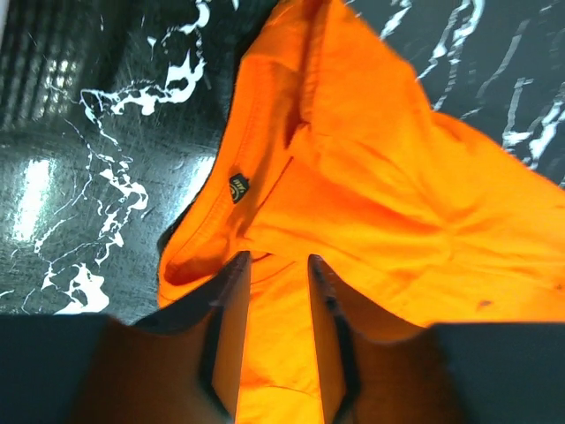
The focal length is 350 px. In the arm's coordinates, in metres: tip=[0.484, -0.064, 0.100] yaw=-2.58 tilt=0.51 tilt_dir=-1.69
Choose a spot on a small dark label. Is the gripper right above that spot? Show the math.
Small dark label: pixel (238, 181)
Where the gripper would land: (240, 192)
Offset right in the picture ≈ -0.001 m
Offset up in the picture ≈ 0.008 m
Picture right, in the arm's axes = (cos(yaw), sin(yaw)) = (cos(-2.58), sin(-2.58)) = (-0.846, -0.533)
Picture up, in the arm's axes = (-sin(yaw), cos(yaw)) = (0.533, -0.846)
Move = offset right × picture right + offset up × picture up = -0.001 × (-0.846, -0.533) + 0.008 × (0.533, -0.846) = (0.005, -0.006) m
New position = tip + move = (0.484, -0.064) + (0.005, -0.006) = (0.489, -0.070) m
Distance to move = √(0.005² + (-0.006)²) = 0.008 m
Lined up (within 0.02 m)? 0.008 < 0.02, so yes
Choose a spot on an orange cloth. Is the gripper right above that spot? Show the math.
Orange cloth: pixel (433, 221)
Where the gripper would land: (240, 192)
Offset right in the picture ≈ 0.150 m
Offset up in the picture ≈ -0.041 m
Picture right, in the arm's axes = (cos(yaw), sin(yaw)) = (cos(-2.58), sin(-2.58)) = (-0.846, -0.533)
Picture up, in the arm's axes = (-sin(yaw), cos(yaw)) = (0.533, -0.846)
Move = offset right × picture right + offset up × picture up = 0.150 × (-0.846, -0.533) + (-0.041) × (0.533, -0.846) = (-0.149, -0.045) m
New position = tip + move = (0.484, -0.064) + (-0.149, -0.045) = (0.335, -0.109) m
Distance to move = √((-0.149)² + (-0.045)²) = 0.156 m
Lined up (within 0.02 m)? 0.156 ≥ 0.02, so no
